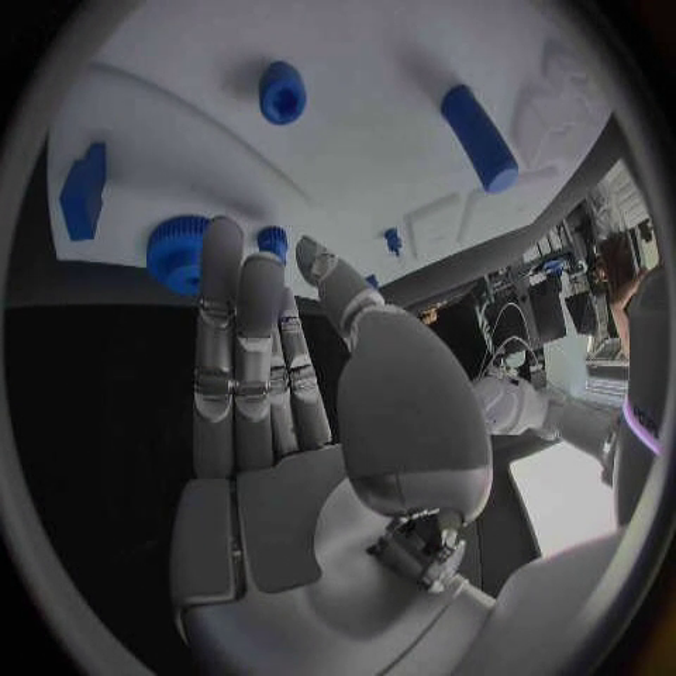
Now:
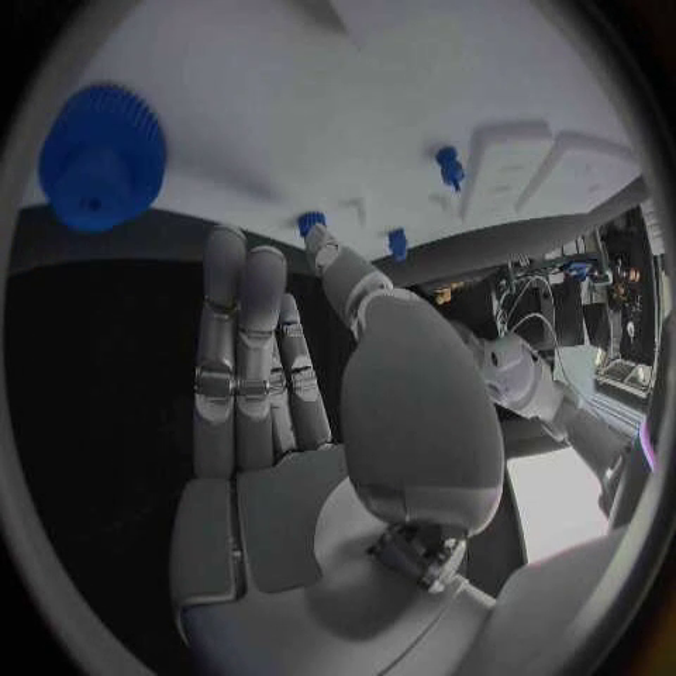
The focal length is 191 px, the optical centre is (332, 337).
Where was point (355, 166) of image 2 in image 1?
[334, 251]
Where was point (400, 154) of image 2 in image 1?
[361, 240]
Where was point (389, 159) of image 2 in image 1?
[354, 243]
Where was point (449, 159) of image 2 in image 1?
[392, 236]
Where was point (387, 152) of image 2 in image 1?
[353, 241]
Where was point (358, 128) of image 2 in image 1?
[334, 235]
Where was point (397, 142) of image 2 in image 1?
[358, 235]
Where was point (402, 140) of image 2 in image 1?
[360, 234]
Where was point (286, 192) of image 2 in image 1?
[292, 268]
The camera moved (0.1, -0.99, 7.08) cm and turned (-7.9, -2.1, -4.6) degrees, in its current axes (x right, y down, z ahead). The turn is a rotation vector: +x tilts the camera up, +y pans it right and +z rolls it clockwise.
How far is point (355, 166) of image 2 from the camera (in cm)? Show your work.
Same point in image 1: (334, 251)
Lens distortion: too large to triangulate
Depth by eye: about 9.3 cm
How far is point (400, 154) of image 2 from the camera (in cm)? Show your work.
Same point in image 1: (361, 240)
Lens distortion: too large to triangulate
Depth by eye: about 8.4 cm
